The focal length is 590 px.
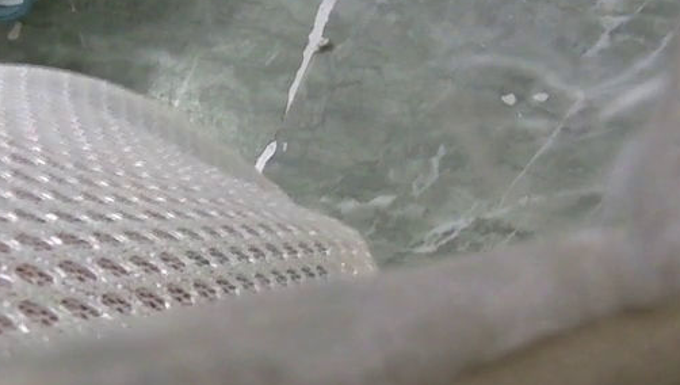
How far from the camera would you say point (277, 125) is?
198mm

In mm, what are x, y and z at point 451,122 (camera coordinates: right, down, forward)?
(37, -23, 199)

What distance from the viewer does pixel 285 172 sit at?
0.194m

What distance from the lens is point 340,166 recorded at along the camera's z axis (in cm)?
19.4

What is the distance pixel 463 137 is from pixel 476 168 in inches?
0.44

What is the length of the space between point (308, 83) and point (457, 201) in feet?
0.209

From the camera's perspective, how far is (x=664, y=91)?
0.204 meters

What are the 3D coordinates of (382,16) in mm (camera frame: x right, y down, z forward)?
(15, -60, 209)

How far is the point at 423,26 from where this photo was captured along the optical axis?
20.8 cm

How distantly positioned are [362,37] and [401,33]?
14 mm

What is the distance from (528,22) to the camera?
20.9cm

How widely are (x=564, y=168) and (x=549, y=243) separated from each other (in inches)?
1.11

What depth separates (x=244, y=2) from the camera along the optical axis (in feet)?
0.688

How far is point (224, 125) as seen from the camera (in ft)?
0.648

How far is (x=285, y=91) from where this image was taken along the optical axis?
0.201 meters

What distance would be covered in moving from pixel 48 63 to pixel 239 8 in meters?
0.068

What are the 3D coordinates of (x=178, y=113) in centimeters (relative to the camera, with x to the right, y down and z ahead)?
(-5.5, -2.6, 19.8)

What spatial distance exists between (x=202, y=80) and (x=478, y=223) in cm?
10.4
